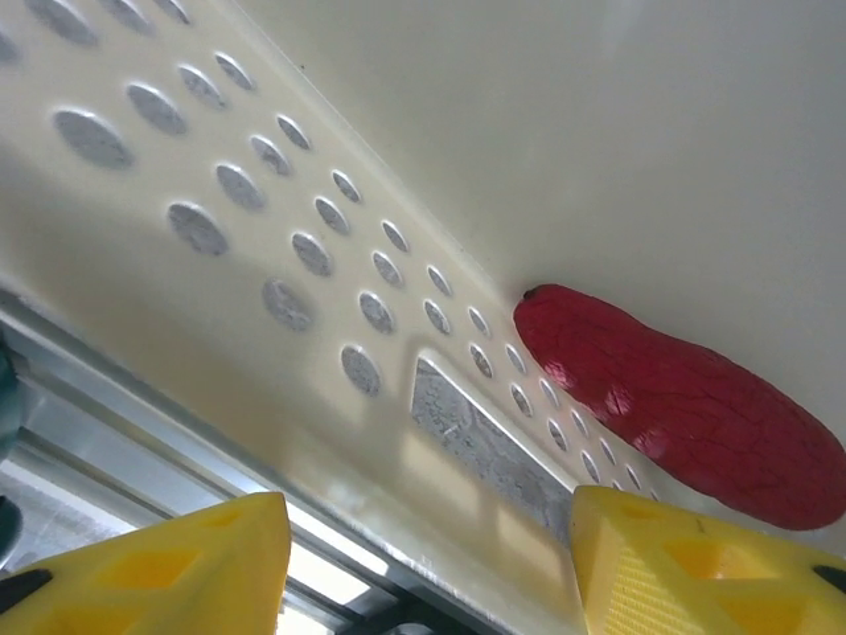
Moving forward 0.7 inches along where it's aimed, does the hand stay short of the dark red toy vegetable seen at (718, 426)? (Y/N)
Y
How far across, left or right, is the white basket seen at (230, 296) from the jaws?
Probably 2.6 centimetres to the left.
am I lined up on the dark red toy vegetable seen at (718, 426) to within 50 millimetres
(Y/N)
N
